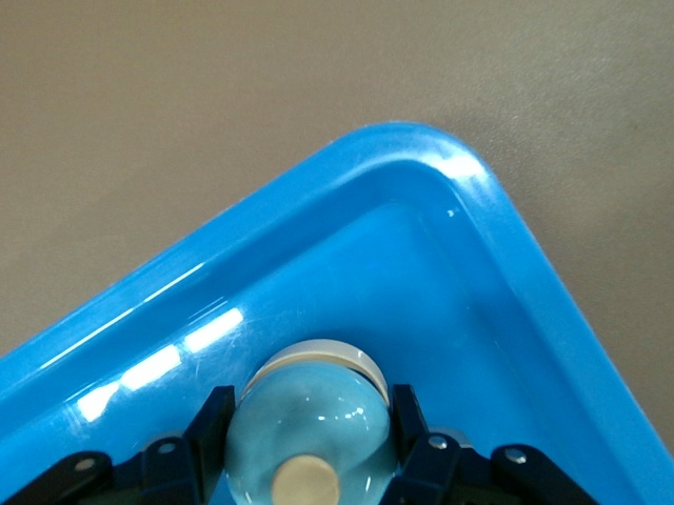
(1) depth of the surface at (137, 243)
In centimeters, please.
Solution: 17.9 cm
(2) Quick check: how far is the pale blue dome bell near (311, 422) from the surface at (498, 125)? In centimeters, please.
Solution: 13.0 cm
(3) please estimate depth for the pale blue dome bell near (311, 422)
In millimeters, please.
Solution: 128 mm
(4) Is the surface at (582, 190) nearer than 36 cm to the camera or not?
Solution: yes
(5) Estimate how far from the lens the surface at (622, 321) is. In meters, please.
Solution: 0.156 m
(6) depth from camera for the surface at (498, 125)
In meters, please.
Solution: 0.160 m
